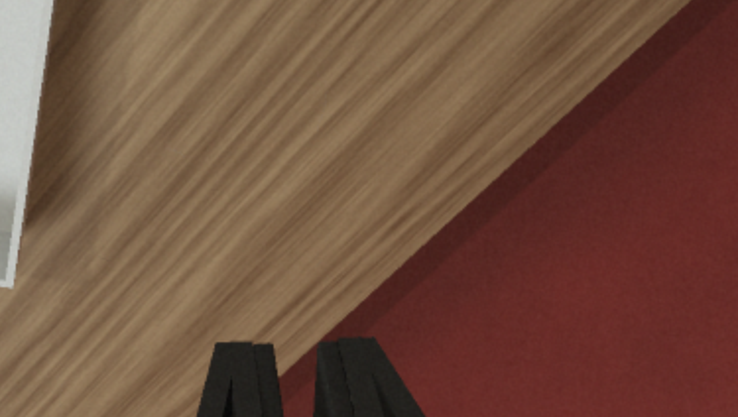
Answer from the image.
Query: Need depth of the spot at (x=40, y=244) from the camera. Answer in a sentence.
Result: In camera coordinates, the spot at (x=40, y=244) has a depth of 47.4 centimeters.
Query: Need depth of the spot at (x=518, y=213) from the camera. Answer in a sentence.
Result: In camera coordinates, the spot at (x=518, y=213) has a depth of 55.1 centimeters.
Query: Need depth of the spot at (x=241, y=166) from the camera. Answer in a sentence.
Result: In camera coordinates, the spot at (x=241, y=166) has a depth of 47.2 centimeters.
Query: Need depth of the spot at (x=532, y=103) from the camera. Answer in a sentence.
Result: In camera coordinates, the spot at (x=532, y=103) has a depth of 48.5 centimeters.
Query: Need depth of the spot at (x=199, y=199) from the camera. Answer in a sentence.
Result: In camera coordinates, the spot at (x=199, y=199) has a depth of 47.8 centimeters.
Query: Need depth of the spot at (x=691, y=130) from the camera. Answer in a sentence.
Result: In camera coordinates, the spot at (x=691, y=130) has a depth of 48.9 centimeters.
